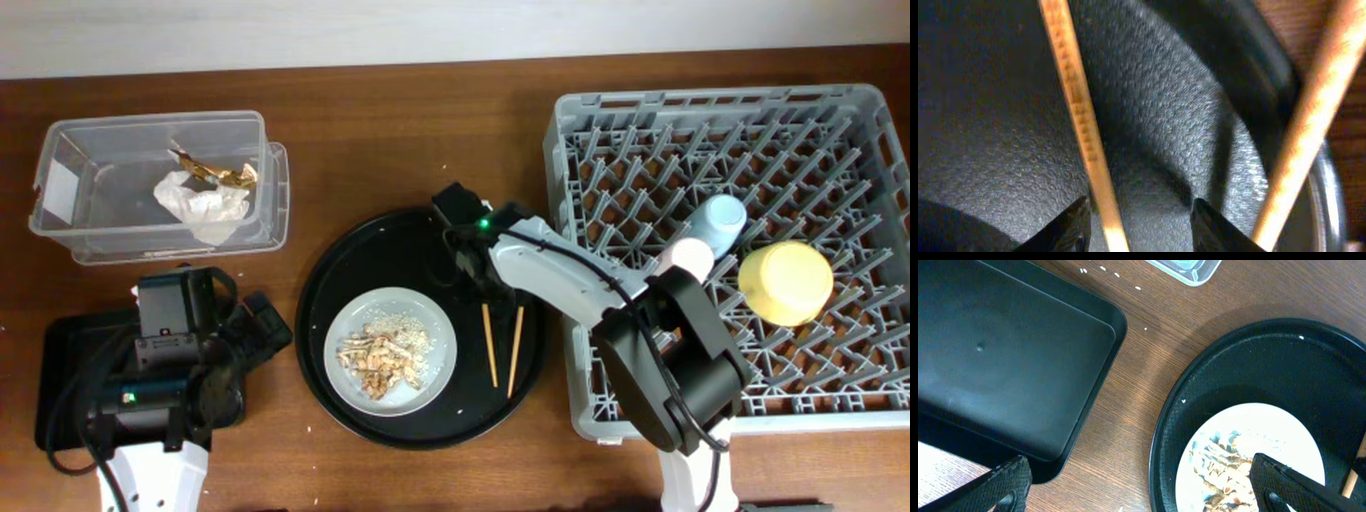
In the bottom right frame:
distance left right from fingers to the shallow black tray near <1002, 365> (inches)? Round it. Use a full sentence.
The lateral move that lines the hand up with the shallow black tray near <1002, 365> is 6 inches left.
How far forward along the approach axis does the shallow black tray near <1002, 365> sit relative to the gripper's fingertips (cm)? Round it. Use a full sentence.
The axial distance from the jaws to the shallow black tray near <1002, 365> is 16 centimeters.
